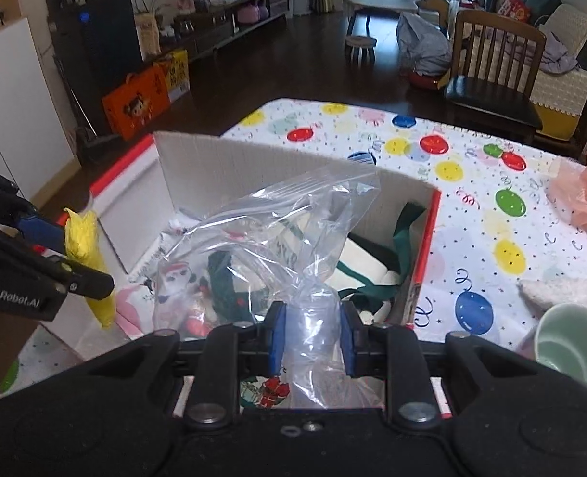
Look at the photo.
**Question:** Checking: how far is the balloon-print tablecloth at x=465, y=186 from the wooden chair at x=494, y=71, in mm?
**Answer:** about 1454 mm

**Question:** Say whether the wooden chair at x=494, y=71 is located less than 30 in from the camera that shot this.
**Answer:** no

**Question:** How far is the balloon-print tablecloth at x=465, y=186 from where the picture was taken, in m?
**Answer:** about 0.415 m

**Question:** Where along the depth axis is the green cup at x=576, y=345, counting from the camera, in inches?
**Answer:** about 8.4 in

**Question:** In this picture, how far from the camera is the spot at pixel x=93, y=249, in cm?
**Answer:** about 19.9 cm

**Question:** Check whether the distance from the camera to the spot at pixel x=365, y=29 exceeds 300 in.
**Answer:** no

